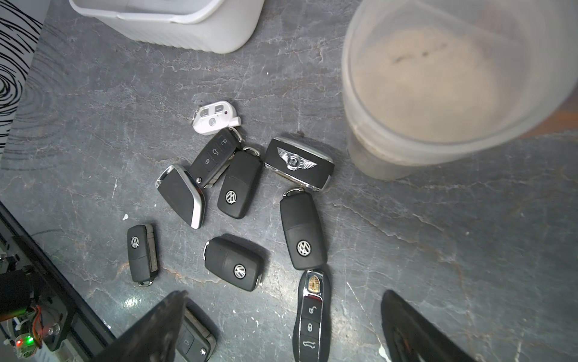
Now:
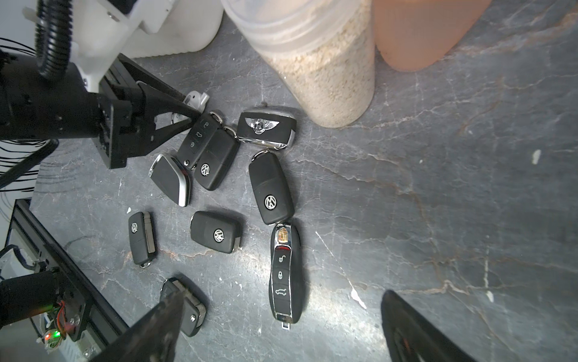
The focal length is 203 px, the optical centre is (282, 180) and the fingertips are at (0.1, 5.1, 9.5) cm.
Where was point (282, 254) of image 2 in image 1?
[313, 305]
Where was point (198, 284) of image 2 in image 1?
[208, 312]
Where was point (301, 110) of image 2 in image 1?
[344, 151]
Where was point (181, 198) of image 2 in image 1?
[195, 219]
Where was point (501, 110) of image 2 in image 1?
[556, 200]
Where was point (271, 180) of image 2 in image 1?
[306, 224]
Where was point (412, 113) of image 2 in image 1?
[465, 182]
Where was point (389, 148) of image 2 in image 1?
[436, 213]
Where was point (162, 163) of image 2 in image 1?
[174, 176]
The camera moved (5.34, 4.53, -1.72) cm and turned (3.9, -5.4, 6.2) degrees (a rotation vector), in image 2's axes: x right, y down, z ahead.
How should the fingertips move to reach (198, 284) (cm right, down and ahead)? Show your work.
In image 1: (208, 312)
Lens distortion: small
Corrected for the turn = (208, 312) rotated by (-3.9, 5.4, -6.2) degrees = (241, 335)
Parallax in y = 335 - 284 = 51 px
Pixels from centre = 335 - 180 = 155 px
Depth = (focal length · move down - pixels from centre · move ahead) / parallax = (203 · 4.53 - 155 · (-1.72)) / 51 = (919.59 - (-266.6)) / 51 = 1186.19 / 51 = 23.3 cm
Right of the camera ≈ -9.7 cm
Down from the camera ≈ 11.1 cm
From the fingertips = (right, down, depth) - fingertips = (-9.7, 11.1, 23.3) - (0.1, 5.1, 9.5) = (-9.8, 6.0, 13.8) cm
Between the fingers? no
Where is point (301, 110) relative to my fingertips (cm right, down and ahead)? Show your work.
In image 1: (344, 151)
Lens distortion: small
Corrected for the turn = (344, 151) rotated by (-3.9, 5.4, -6.2) degrees = (362, 157)
Parallax in x = 362 - 301 = 61 px
Pixels from centre = 362 - 282 = 80 px
Depth = (focal length · move right - pixels from centre · move ahead) / parallax = (203 · 5.34 - 80 · (-1.72)) / 61 = (1084.02 - (-137.6)) / 61 = 1221.62 / 61 = 20.0 cm
Right of the camera ≈ 1.9 cm
Down from the camera ≈ -6.4 cm
From the fingertips = (right, down, depth) - fingertips = (1.9, -6.4, 20.0) - (0.1, 5.1, 9.5) = (1.8, -11.5, 10.5) cm
Between the fingers? no
